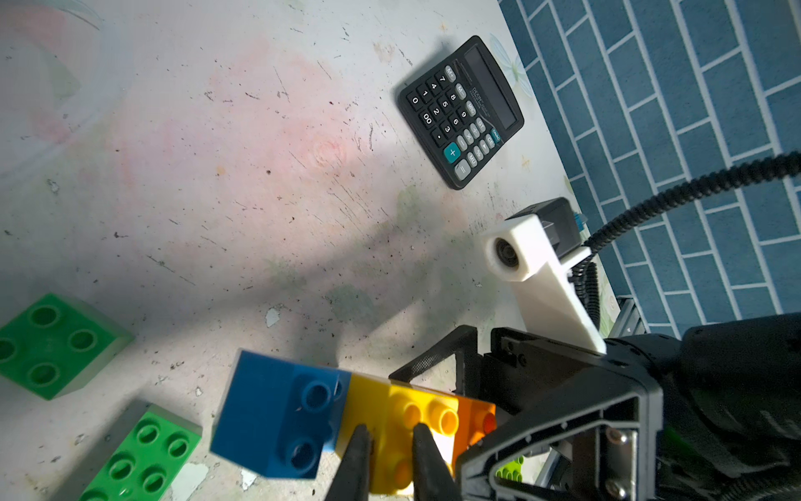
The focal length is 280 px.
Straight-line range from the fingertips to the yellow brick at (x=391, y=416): 0.3 in.
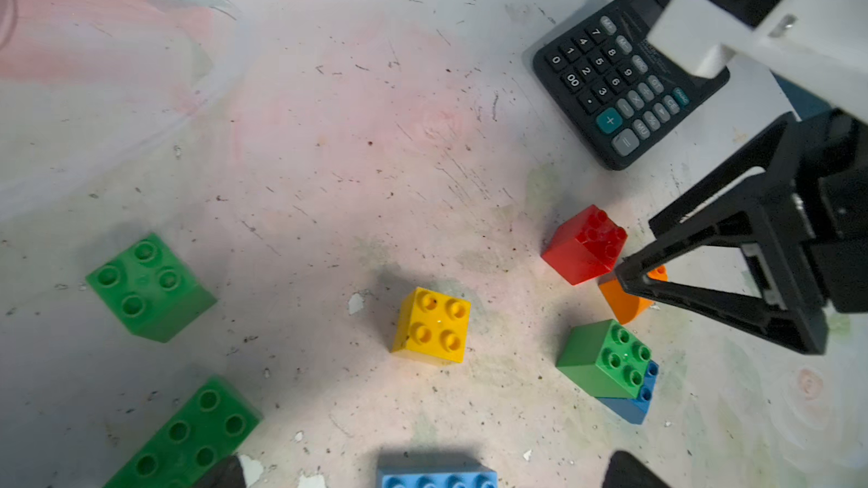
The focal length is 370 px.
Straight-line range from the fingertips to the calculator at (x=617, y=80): 13.0 in.
